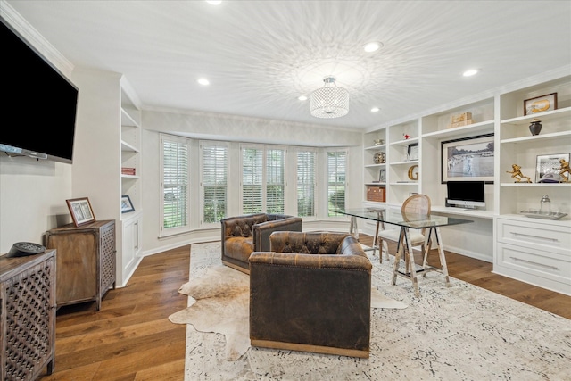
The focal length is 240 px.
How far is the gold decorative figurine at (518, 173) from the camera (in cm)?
333.5
